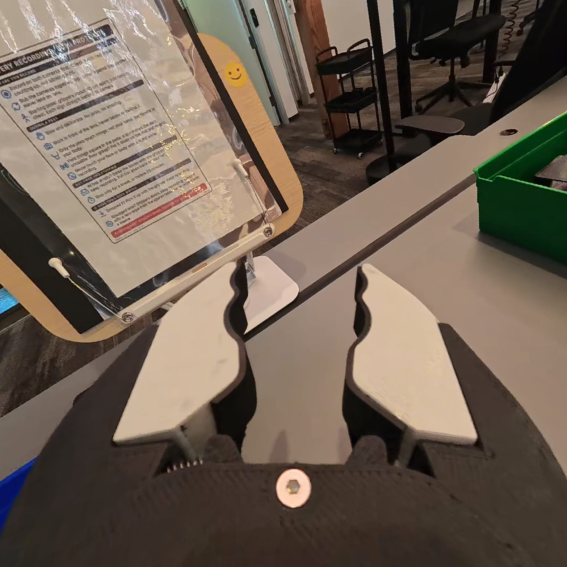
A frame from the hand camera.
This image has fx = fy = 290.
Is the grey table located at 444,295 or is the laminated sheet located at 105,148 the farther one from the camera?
The grey table.
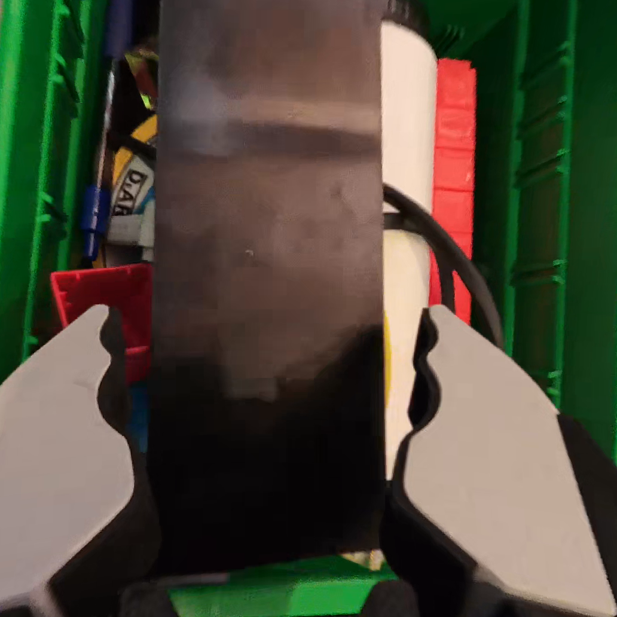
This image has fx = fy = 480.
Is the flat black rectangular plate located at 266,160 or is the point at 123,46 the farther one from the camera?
The point at 123,46.
